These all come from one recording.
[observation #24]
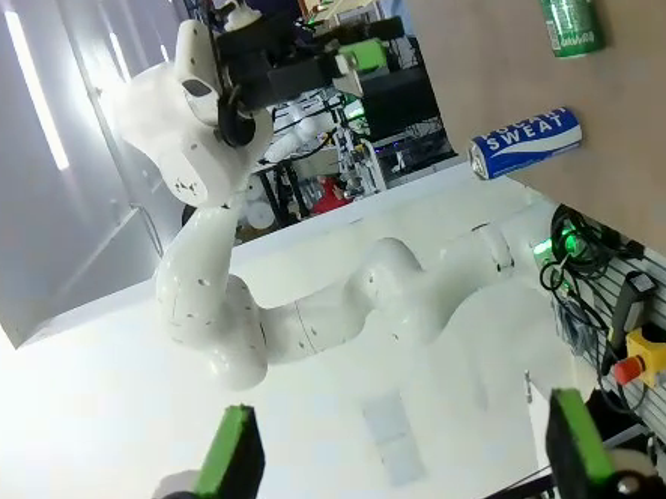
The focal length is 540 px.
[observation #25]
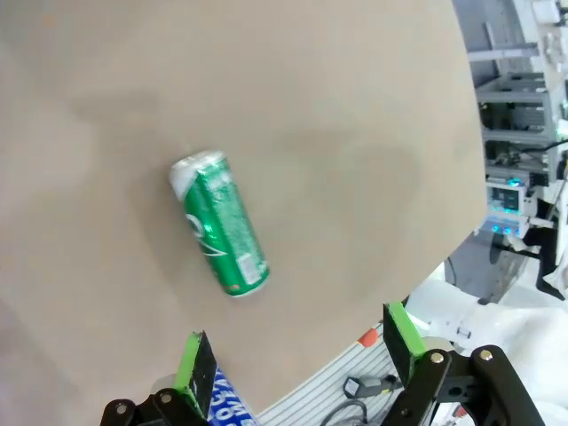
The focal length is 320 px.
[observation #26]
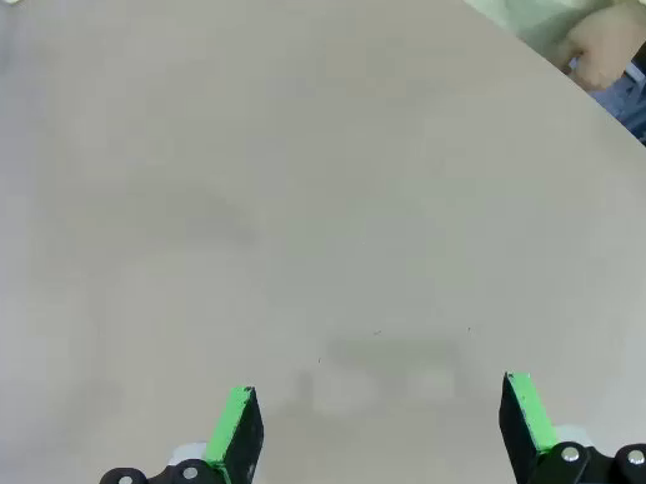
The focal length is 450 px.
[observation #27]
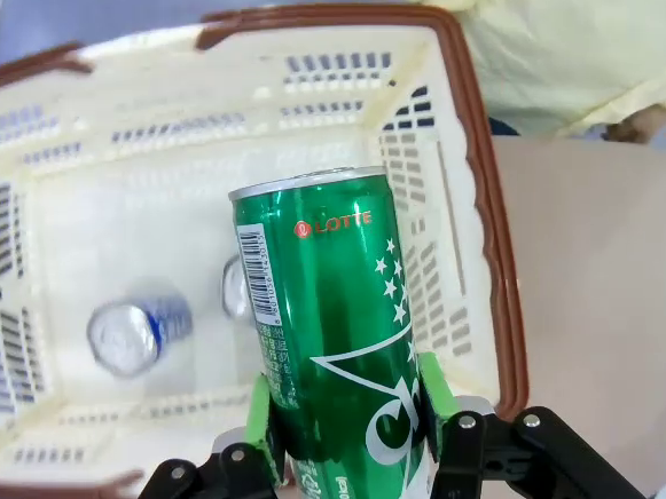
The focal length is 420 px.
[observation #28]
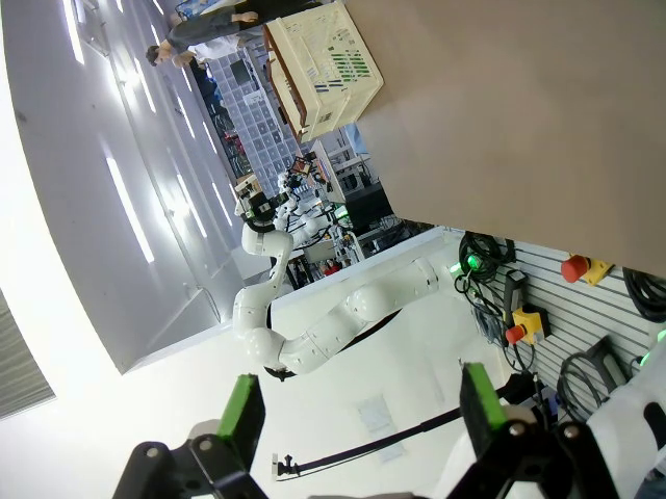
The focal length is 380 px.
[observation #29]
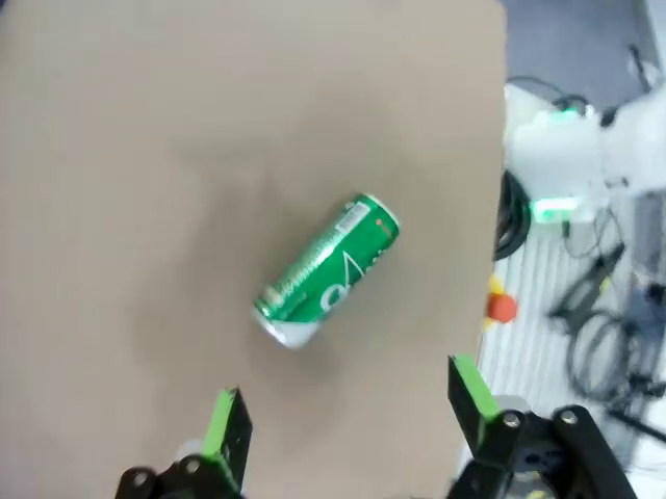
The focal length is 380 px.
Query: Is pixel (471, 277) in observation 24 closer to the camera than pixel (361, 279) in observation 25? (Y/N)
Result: N.
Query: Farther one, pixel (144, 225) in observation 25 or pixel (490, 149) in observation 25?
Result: pixel (490, 149) in observation 25
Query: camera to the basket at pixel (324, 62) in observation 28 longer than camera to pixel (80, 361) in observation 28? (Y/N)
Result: N.
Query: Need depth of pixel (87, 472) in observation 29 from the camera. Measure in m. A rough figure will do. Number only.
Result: 0.3
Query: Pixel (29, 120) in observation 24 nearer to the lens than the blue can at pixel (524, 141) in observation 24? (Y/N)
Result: N.
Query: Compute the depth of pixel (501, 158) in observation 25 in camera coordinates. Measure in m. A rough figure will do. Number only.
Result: 2.0
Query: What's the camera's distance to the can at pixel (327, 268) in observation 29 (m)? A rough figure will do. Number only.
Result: 0.3
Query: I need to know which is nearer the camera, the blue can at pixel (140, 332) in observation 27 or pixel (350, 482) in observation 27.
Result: pixel (350, 482) in observation 27
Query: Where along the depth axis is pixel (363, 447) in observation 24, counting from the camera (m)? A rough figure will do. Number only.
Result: 2.3
